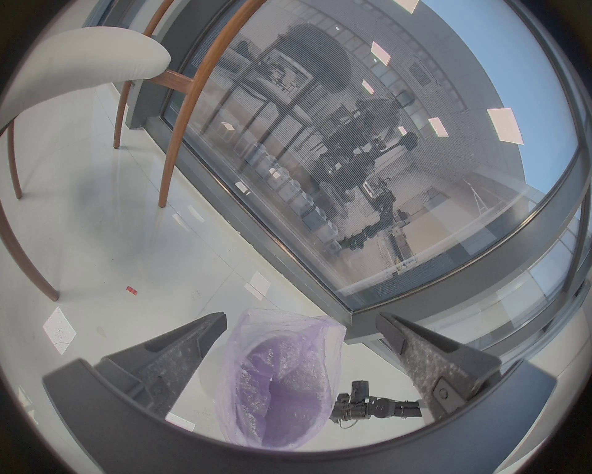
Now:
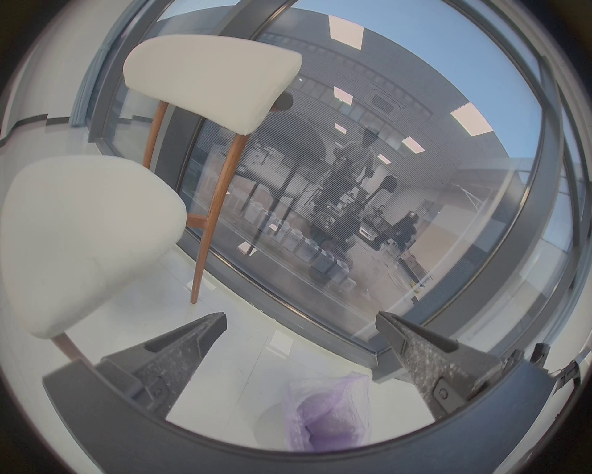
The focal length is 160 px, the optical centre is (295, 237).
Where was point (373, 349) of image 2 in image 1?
[350, 306]
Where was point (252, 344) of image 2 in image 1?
[219, 266]
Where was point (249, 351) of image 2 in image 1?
[215, 273]
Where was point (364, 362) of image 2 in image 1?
[338, 316]
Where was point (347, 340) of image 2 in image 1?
[325, 288]
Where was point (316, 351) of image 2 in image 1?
[290, 292]
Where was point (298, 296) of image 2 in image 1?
[283, 224]
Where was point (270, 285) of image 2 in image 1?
[254, 205]
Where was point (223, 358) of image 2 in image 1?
[182, 274]
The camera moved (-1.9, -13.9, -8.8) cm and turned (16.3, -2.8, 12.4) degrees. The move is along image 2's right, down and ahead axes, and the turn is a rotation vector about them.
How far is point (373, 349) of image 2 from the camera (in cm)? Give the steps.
Match in image 1: (350, 306)
Lens distortion: too large to triangulate
Depth: about 74.7 cm
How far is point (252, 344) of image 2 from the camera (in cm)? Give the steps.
Match in image 1: (219, 266)
Lens distortion: too large to triangulate
Depth: about 56.4 cm
